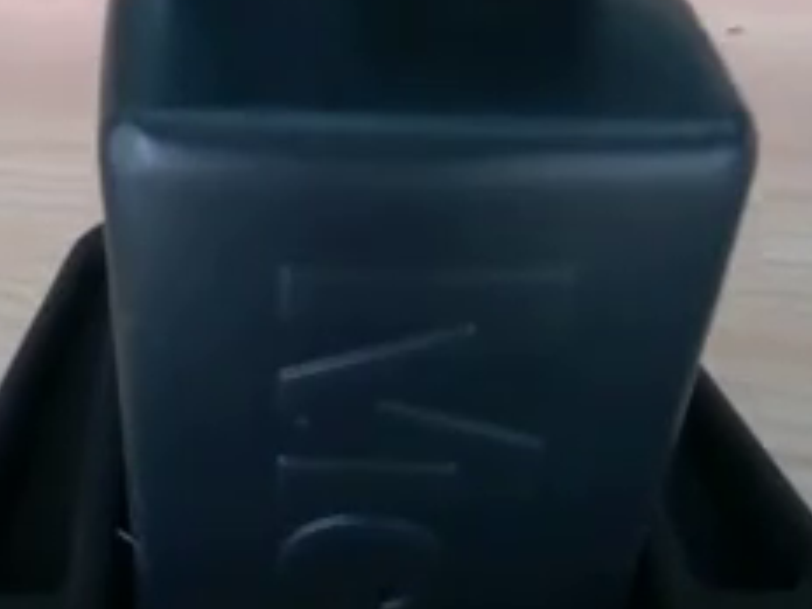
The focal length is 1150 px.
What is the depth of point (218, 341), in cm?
6.6
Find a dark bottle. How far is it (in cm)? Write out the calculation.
Position in the image: (435, 138)
Opposite edges: (106, 190), (747, 190)
Span in pixels = 747 - 106 = 641 px
Real span ≈ 3.4 cm
Depth = focal length × real span / span in pixels = 1150 × 3.4 / 641 = 6.1 cm
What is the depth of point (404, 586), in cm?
7.7
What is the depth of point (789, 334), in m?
0.203
